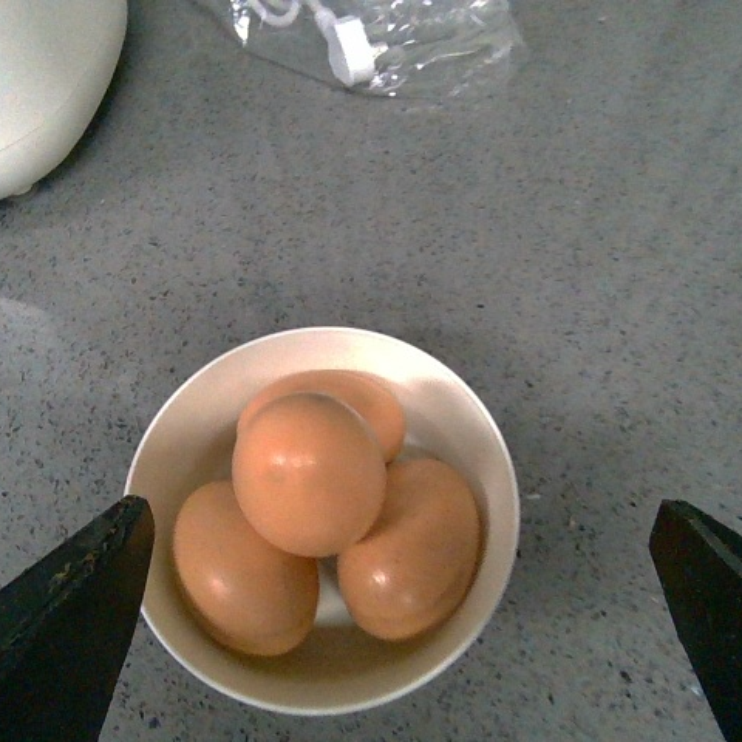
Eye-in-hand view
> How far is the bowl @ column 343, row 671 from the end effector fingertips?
Distance is 93 mm.
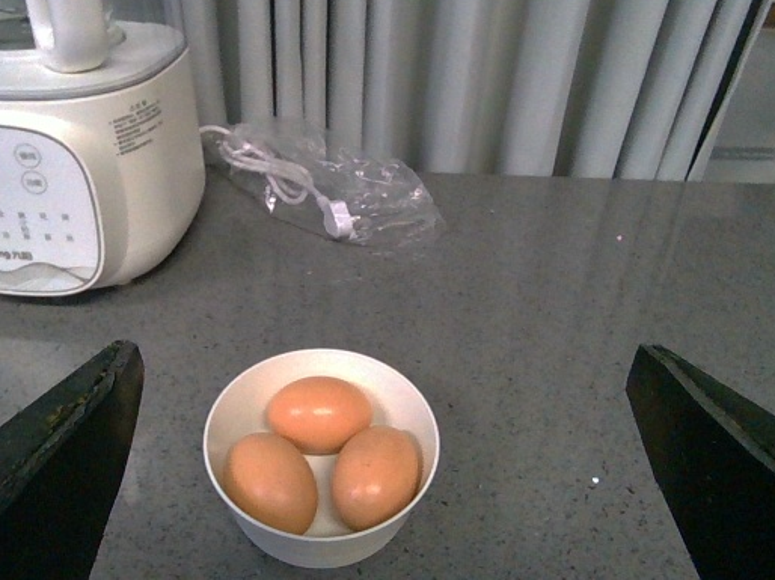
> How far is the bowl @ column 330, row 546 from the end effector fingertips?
Distance is 195 mm.
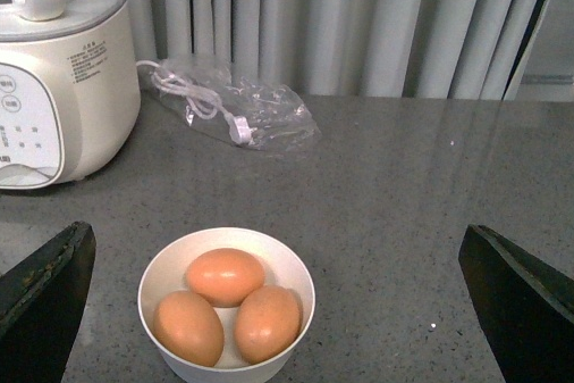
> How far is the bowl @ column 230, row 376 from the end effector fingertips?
Distance is 197 mm.
